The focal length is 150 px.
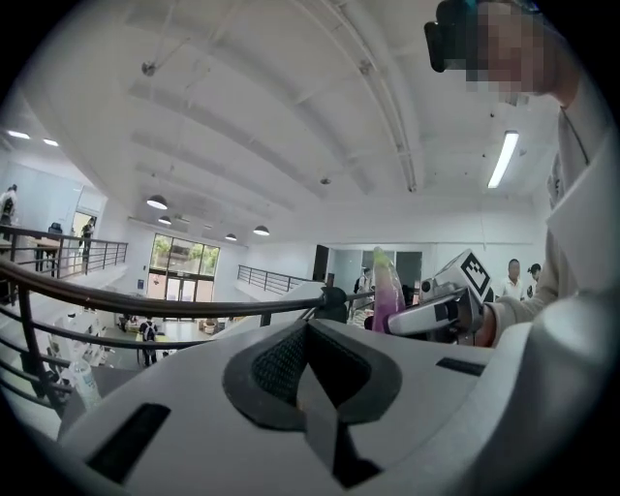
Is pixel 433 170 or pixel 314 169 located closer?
pixel 433 170

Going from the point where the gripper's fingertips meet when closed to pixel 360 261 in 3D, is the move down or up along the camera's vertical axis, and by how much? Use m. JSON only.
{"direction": "down", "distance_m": 0.616}

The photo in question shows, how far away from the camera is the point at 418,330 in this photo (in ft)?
0.361

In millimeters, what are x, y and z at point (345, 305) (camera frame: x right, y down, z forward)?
(383, 634, 1390)

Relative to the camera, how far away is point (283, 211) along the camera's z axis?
6.300 meters

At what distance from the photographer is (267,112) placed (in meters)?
2.242

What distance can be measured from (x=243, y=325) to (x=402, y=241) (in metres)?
3.997

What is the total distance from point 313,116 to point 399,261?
490.7 centimetres

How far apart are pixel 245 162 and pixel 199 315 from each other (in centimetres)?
437.0

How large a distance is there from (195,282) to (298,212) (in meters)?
6.383

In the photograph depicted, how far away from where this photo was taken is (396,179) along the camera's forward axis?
3233mm

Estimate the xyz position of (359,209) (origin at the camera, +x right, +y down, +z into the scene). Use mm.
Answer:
(1572, -1024, 4186)

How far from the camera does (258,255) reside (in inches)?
274.85

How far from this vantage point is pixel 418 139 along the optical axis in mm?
1886

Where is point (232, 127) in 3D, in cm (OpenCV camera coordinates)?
(-176.0, -271.0, 261.8)

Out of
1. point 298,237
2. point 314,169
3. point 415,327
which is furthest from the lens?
point 298,237

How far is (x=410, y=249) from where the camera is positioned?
13.983 ft

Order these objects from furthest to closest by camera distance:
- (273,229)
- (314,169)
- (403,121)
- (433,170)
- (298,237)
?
1. (273,229)
2. (298,237)
3. (314,169)
4. (433,170)
5. (403,121)

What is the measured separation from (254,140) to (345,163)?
7.520 feet

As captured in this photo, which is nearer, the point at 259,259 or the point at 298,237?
the point at 298,237

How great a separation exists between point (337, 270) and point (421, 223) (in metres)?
3.604

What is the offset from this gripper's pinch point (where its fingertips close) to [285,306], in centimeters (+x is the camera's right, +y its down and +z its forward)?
(-18.3, 44.0, 96.5)

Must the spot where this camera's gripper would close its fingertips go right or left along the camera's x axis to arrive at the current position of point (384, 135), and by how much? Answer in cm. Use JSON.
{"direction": "right", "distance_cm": 143.8}

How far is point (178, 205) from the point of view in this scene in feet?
17.508

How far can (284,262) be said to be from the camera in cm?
594.5

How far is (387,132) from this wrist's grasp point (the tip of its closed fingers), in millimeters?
2956

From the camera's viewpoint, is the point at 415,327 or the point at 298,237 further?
the point at 298,237
